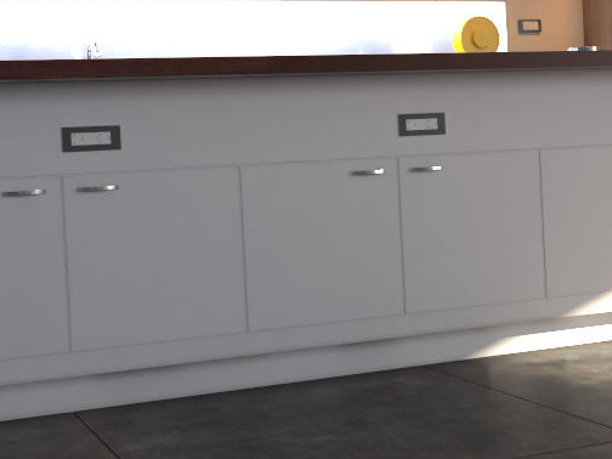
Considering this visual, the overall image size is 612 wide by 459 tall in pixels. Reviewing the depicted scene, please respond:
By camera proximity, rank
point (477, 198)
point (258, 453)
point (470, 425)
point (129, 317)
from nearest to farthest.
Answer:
1. point (258, 453)
2. point (470, 425)
3. point (129, 317)
4. point (477, 198)

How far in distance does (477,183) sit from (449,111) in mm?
249

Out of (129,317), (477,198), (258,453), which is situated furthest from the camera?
(477,198)

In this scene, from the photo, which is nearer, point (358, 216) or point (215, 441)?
point (215, 441)

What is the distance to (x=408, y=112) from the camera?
3.31m

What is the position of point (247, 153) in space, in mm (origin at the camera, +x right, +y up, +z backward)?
(-171, 220, -3097)

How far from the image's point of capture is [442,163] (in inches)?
132

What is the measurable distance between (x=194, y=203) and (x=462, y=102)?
0.93 meters

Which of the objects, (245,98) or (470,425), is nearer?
(470,425)

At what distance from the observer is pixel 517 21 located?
6.62m

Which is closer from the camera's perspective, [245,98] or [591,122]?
[245,98]

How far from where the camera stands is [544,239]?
11.6 ft

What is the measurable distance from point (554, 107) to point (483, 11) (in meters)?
3.42

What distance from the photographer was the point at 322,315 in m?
3.22

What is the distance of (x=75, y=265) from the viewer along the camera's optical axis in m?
2.91

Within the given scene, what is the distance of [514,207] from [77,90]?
1449 millimetres

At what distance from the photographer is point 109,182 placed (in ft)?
9.63

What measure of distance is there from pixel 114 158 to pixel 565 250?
1.53 meters

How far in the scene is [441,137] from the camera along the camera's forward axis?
3358mm

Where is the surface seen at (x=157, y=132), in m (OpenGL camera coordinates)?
(-0.42, 0.27, -2.98)

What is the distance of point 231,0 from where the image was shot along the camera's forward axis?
19.2 feet

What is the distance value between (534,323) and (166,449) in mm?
1509

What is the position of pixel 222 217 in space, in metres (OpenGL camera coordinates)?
(-0.24, 0.03, -3.08)
